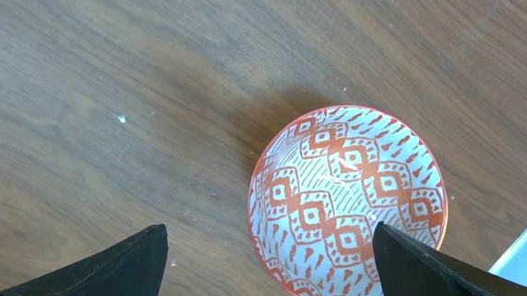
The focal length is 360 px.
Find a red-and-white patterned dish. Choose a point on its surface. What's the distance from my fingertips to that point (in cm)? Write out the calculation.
Where the fingertips would meet: pixel (269, 229), depth ≈ 14.9 cm
Red-and-white patterned dish: pixel (345, 169), depth ≈ 24.9 cm
Ahead = object depth - fingertip depth = 24.9 - 14.9 = 10.0 cm
Right of the fingertips ≈ 5.2 cm
Down from the fingertips ≈ -3.0 cm
Straight-line distance = √(ahead² + right² + down²) = √(10.0² + 5.2² + (-3.0)²) = 11.7 cm
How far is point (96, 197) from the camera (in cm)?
26.3
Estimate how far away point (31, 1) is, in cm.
21.6
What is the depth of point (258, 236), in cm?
20.4
